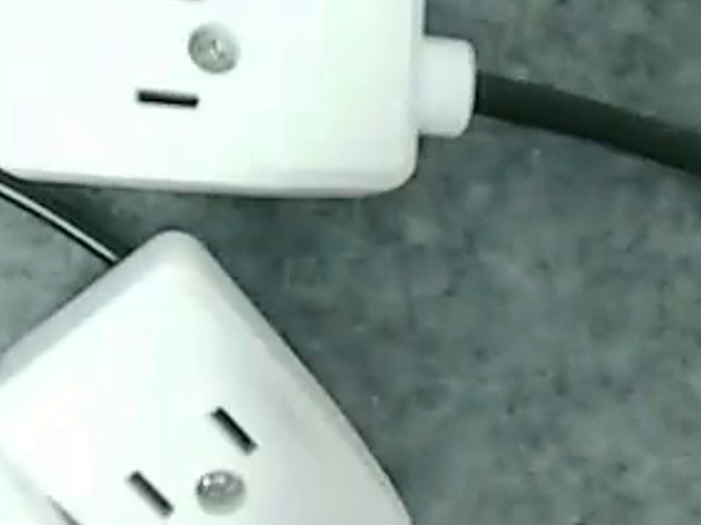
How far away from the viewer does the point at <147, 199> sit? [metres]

0.151 m

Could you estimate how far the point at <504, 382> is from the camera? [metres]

0.156 m

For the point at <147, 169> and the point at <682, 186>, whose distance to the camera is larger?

the point at <682, 186>

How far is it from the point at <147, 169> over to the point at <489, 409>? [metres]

0.058 m

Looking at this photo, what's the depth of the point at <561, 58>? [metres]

0.157 m

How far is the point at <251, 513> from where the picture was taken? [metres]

0.131 m

